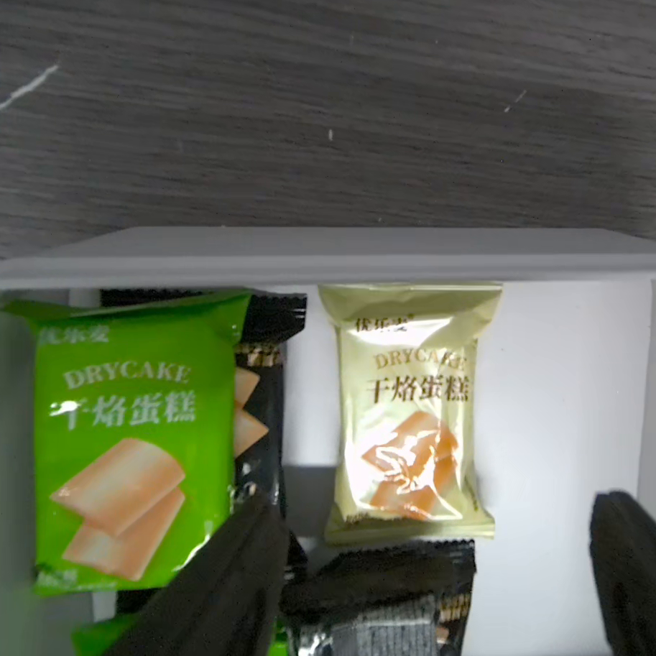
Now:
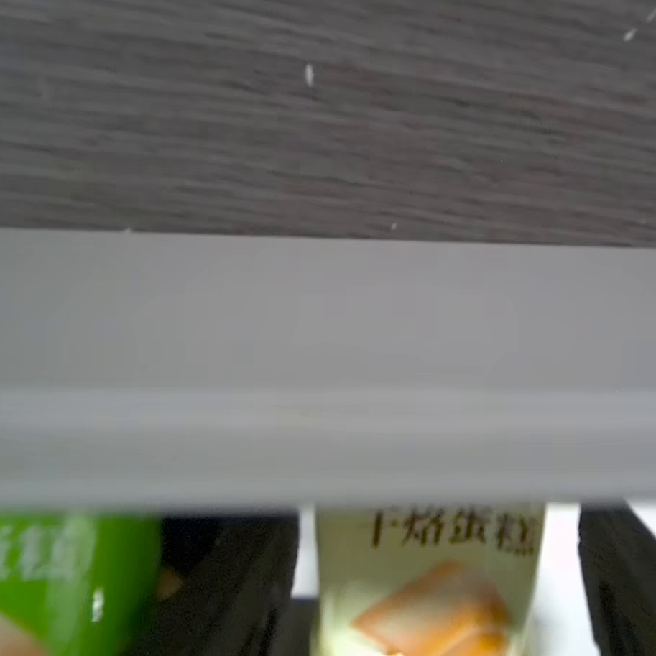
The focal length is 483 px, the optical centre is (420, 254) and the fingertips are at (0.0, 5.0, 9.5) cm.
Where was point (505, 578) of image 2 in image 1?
[452, 418]
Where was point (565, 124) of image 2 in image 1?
[474, 158]
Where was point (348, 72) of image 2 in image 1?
[352, 133]
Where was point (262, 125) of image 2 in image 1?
[303, 163]
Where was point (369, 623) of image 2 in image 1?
[372, 455]
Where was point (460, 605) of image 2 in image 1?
[426, 439]
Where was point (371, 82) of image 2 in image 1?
[365, 138]
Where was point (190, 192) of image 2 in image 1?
[261, 202]
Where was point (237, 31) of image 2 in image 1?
[290, 112]
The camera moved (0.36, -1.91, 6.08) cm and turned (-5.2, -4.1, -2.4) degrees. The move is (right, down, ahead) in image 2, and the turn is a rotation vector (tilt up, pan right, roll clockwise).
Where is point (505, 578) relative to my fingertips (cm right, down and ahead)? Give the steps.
Same point in image 1: (452, 418)
Lens distortion: small
Without the rotation = (452, 418) rotated by (5.2, 4.1, 2.4) degrees = (480, 373)
Parallax in y = 373 - 578 = -205 px
Pixels from centre = 373 - 254 = 119 px
Depth = (focal length × move down - pixels from centre × move ahead) / parallax = (483 × (-1.91) - 119 × 6.08) / (-205) = (-922.53 - 723.52) / (-205) = -1646.05 / (-205) = 8.0 cm
Right of the camera ≈ 1.4 cm
Down from the camera ≈ 5.1 cm
Offset = (right, down, depth) - fingertips = (1.4, 5.1, 8.0) - (0.0, 5.0, 9.5) = (1.4, 0.1, -1.5) cm
If I closed now, would that point be between the fingertips? yes
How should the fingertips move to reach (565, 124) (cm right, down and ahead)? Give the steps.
Same point in image 1: (474, 158)
Lens distortion: small
Without the rotation = (474, 158) rotated by (5.2, 4.1, 2.4) degrees = (516, 113)
Parallax in x = 516 - 565 = -49 px
Pixels from centre = 516 - 420 = 96 px
Depth = (focal length × move right - pixels from centre × move ahead) / parallax = (483 × 0.36 - 96 × 6.08) / (-49) = (173.88 - 583.68) / (-49) = -409.8 / (-49) = 8.4 cm
Right of the camera ≈ 2.5 cm
Down from the camera ≈ -2.1 cm
Offset = (right, down, depth) - fingertips = (2.5, -2.1, 8.4) - (0.0, 5.0, 9.5) = (2.5, -7.1, -1.1) cm
If I closed now, would that point be between the fingertips? no
